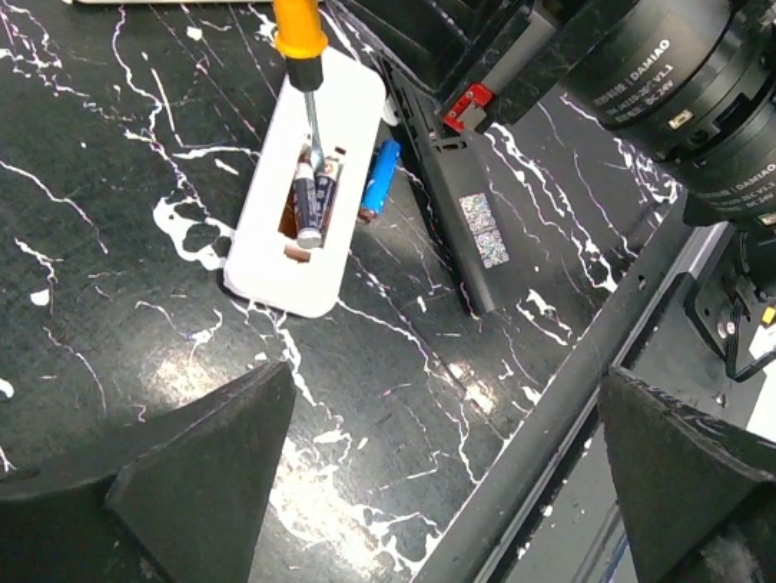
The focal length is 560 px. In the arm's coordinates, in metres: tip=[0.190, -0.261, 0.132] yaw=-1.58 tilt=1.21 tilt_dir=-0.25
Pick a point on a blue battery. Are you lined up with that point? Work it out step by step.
Blue battery: pixel (387, 159)
Going straight down, the gripper lands at: (296, 407)
Error right in the image ≈ 0.032 m
Error up in the image ≈ 0.127 m
Image right, in the arm's axes = (cos(yaw), sin(yaw)) = (cos(-1.58), sin(-1.58)) = (-0.009, -1.000)
Image up, in the arm's axes = (-sin(yaw), cos(yaw)) = (1.000, -0.009)
Move = error right × image right + error up × image up = 0.032 × (-0.009, -1.000) + 0.127 × (1.000, -0.009) = (0.127, -0.033) m
New position = tip + move = (0.190, -0.261) + (0.127, -0.033) = (0.317, -0.294) m
Length of the move = √(0.127² + (-0.033)²) = 0.131 m
Lined up (within 0.02 m)? 0.131 ≥ 0.02, so no
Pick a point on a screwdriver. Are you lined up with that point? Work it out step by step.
Screwdriver: pixel (301, 42)
Going straight down, the gripper lands at: (296, 407)
Error right in the image ≈ -0.034 m
Error up in the image ≈ 0.125 m
Image right, in the arm's axes = (cos(yaw), sin(yaw)) = (cos(-1.58), sin(-1.58)) = (-0.009, -1.000)
Image up, in the arm's axes = (-sin(yaw), cos(yaw)) = (1.000, -0.009)
Move = error right × image right + error up × image up = -0.034 × (-0.009, -1.000) + 0.125 × (1.000, -0.009) = (0.125, 0.033) m
New position = tip + move = (0.190, -0.261) + (0.125, 0.033) = (0.315, -0.228) m
Length of the move = √(0.125² + 0.033²) = 0.129 m
Lined up (within 0.02 m)? 0.129 ≥ 0.02, so no
